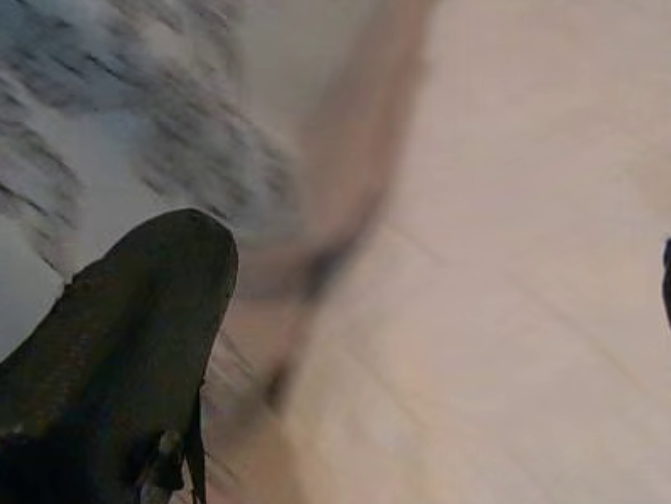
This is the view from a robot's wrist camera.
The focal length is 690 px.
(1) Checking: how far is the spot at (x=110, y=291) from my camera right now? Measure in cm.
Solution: Around 7.8 cm
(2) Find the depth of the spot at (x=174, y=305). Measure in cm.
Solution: Around 8.4 cm
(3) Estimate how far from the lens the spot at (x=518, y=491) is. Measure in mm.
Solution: Around 321 mm
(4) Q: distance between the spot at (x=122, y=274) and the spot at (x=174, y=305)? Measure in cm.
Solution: Around 0.7 cm
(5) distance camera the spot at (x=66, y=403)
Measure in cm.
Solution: Around 6.4 cm
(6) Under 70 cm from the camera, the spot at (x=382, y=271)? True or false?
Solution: True
